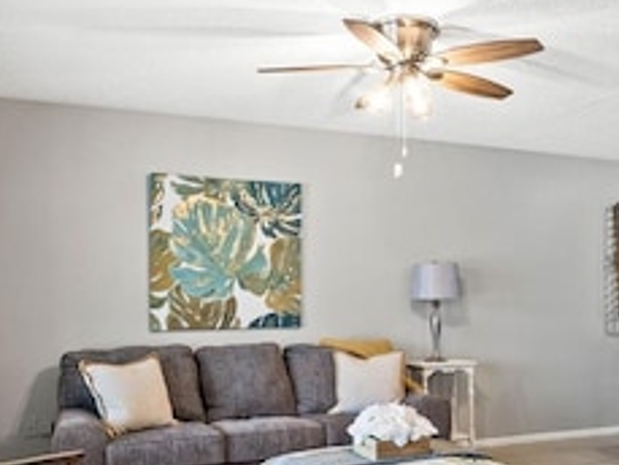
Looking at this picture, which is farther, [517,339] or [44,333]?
[517,339]

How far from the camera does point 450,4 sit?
315 centimetres

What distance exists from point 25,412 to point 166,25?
251 centimetres

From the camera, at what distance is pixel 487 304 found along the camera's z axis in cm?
582

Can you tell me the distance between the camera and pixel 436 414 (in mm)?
4731

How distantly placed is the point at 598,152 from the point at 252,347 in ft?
10.8

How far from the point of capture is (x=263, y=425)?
4322mm

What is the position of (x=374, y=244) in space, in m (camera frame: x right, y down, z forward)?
(0.51, 0.11, 5.55)

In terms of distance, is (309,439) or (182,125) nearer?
(309,439)

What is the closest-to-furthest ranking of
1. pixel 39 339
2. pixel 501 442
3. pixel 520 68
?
pixel 520 68 → pixel 39 339 → pixel 501 442

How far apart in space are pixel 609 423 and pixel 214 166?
3925 millimetres

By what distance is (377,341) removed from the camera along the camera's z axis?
523 centimetres

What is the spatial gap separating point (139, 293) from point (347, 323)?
144 cm

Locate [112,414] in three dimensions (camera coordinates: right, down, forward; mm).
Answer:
(-1058, 1023, 4206)

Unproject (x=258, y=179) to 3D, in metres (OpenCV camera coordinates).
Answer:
(-0.31, -0.33, 5.28)

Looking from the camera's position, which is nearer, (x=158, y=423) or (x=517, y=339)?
(x=158, y=423)

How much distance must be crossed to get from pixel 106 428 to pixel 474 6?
111 inches

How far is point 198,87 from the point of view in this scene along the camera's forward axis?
14.8ft

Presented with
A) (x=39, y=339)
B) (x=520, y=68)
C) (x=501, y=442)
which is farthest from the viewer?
(x=501, y=442)

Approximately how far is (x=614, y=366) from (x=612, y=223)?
125 cm

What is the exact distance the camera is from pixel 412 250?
5649mm

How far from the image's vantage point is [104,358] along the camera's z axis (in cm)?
460

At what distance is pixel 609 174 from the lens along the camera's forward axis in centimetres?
634
